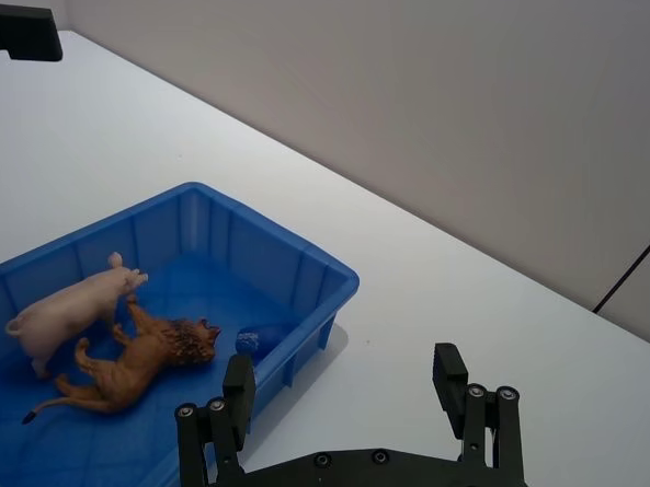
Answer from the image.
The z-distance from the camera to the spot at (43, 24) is seventeen centimetres.
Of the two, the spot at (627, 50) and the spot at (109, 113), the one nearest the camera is the spot at (627, 50).
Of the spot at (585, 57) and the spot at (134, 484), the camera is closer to the spot at (134, 484).
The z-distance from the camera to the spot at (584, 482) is thirty-one centimetres.
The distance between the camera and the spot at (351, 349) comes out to thirty-six centimetres.
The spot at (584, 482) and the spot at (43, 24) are forty-two centimetres apart.
